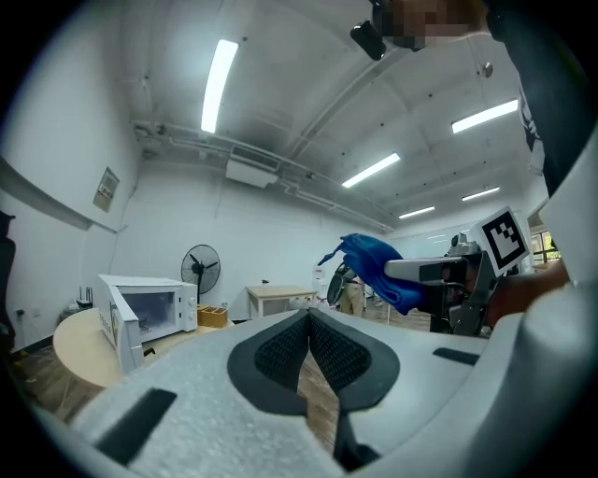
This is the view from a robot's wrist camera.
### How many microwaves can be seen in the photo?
Just one

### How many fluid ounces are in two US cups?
There are 16 US fluid ounces in two US cups.

### I want to know how far the spot seen at (373, 266) is from the camera. I need it in meters. Tell me briefly.
Depth: 0.19 metres.

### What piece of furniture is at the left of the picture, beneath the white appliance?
It is a round, light-coloured wooden table.

### What depth would a depth sensor at the camera report for the point at (275, 136), in meters? Answer in a sentence.
The depth is 2.27 metres.

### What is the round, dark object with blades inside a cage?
It is an electric fan.

